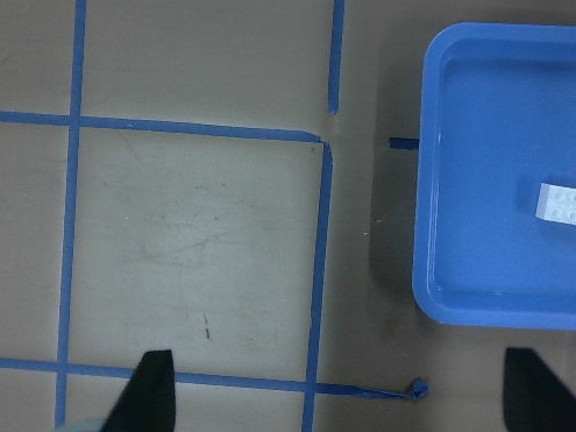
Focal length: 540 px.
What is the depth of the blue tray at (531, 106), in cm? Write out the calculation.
Real size ≈ 26.3 cm
Edge pixels: (540, 328), (551, 27)
Size in the image = √((551 - 540)² + (328 - 27)²) = 301 px
Depth = focal length · real size / size in the image = 540 · 26.3 / 301 = 47.2 cm
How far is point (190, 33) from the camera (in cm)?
50.3
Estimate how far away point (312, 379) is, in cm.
51.7
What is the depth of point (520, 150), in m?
0.50
